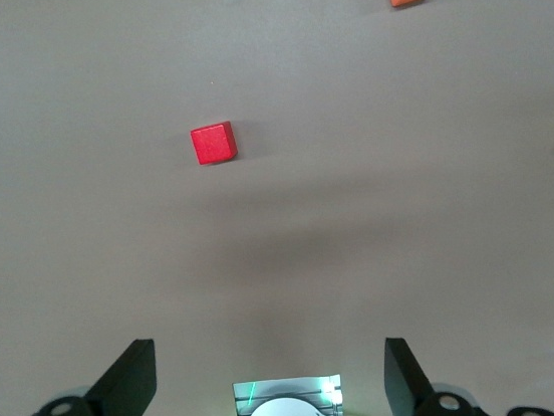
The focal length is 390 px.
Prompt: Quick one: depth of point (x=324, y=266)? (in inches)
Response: approx. 25.4 inches

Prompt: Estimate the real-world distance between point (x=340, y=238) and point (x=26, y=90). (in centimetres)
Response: approx. 52.5 centimetres

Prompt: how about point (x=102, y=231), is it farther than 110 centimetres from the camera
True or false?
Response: false

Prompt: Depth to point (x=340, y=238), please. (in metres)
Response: approx. 0.629 metres

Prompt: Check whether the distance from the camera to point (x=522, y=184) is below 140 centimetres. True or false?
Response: true

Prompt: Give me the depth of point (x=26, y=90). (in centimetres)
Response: approx. 58.4 centimetres

